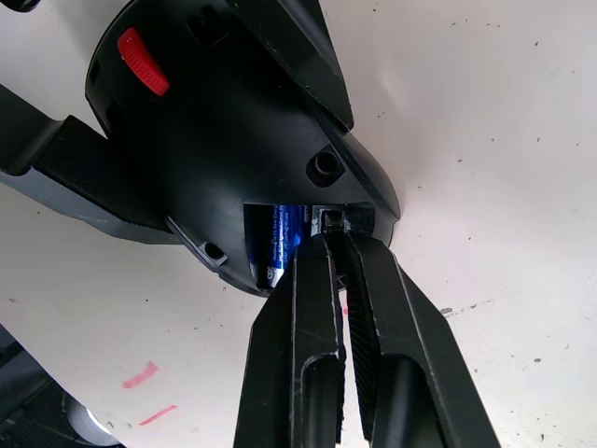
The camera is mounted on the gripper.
Prompt: Quick one: depth of pixel x=377, y=193? Use inches.
Response: 3.7 inches

Prompt: Is pixel x=219, y=301 or is the battery located at x=277, y=235 the farther one from the camera?
Response: Pixel x=219, y=301

Prompt: Need to know the nearer one: pixel x=536, y=204 or pixel x=271, y=203.
Response: Pixel x=271, y=203

Prompt: What's the range from the camera to pixel x=366, y=301? Use inches.
Response: 2.7 inches

Prompt: Taking 7.3 inches as the threshold, is pixel x=458, y=217 beyond it from the camera? (yes/no)
Response: No

Prompt: depth of pixel x=427, y=203
Use inches.
Response: 4.6 inches

Prompt: Estimate how far the battery located at x=277, y=235 lies from pixel x=536, y=204 in the physical scene. Use inches.
Response: 3.3 inches

